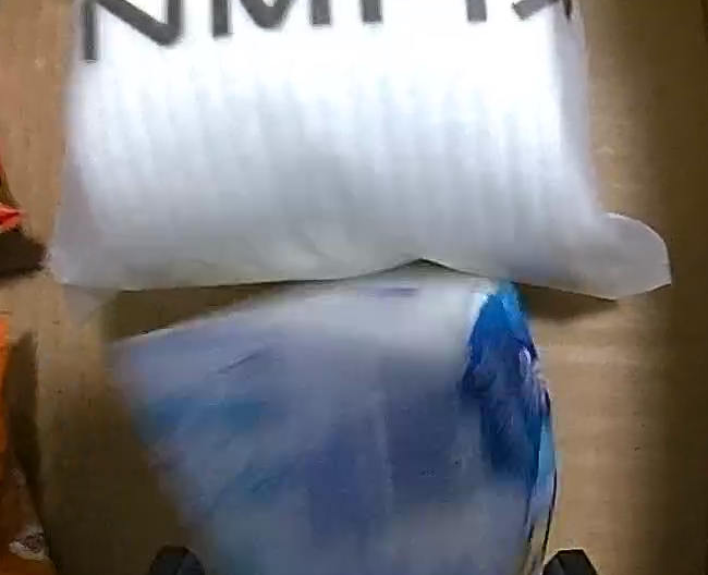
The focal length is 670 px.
Q1. Looking at this photo, what's the depth of the blue pack at <362, 522>? (Unit: millimetres) Digits only.
A1. 107

Q2. Looking at this photo, what's the depth of pixel <423, 350>? (Unit: millimetres) Digits only.
A2. 109

Q3. Looking at this photo, what's the depth of pixel <339, 555>? (Unit: millimetres) Digits only.
A3. 106

